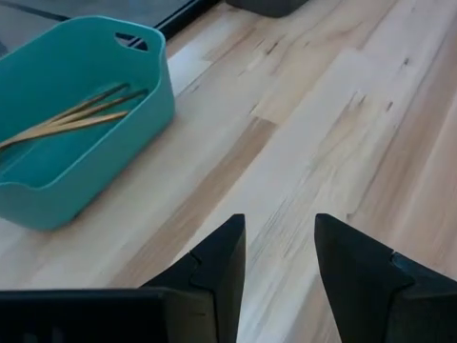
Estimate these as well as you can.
Prompt: What's the lateral misalignment of the teal bin at (62, 81) relative to the jaws, in millimetres?
Response: My estimate is 216 mm left.

Prompt: Report fingertip-to-pale handle at (45, 131) range. (in millimetres)
Response: Approximately 249 mm.

Prompt: In the end effector's frame, what's the up/down move from the current aim to the teal bin at (62, 81), in millimetres?
Response: 37 mm up relative to the gripper axis.

Prompt: What is the depth value of the teal bin at (62, 81), in millimetres?
Response: About 329 mm from the camera.

